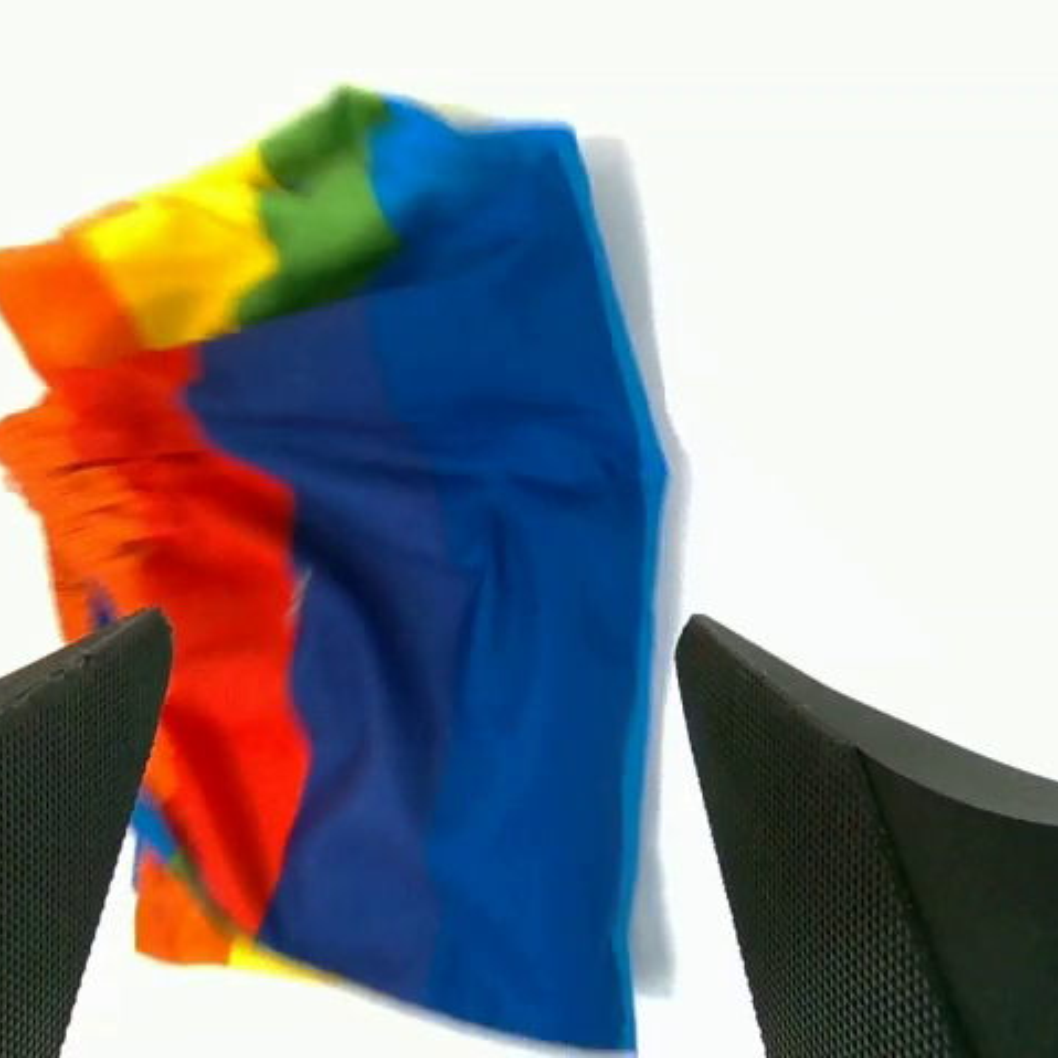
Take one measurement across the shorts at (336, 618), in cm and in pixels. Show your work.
True size ≈ 29.5 cm
Edge pixels: (316, 103), (351, 982)
Size in pixels = sqrt((351 - 316)^2 + (982 - 103)^2) = 880 px
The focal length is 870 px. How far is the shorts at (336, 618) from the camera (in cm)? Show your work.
Distance = focal length * true size / size in pixels = 870 * 29.5 / 880 = 29.2 cm
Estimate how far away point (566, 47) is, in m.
0.27
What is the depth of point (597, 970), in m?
0.27
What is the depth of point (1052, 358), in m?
0.23
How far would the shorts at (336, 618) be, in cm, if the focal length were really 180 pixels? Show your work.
Distance = focal length * true size / size in pixels = 180 * 29.5 / 880 = 6.0 cm
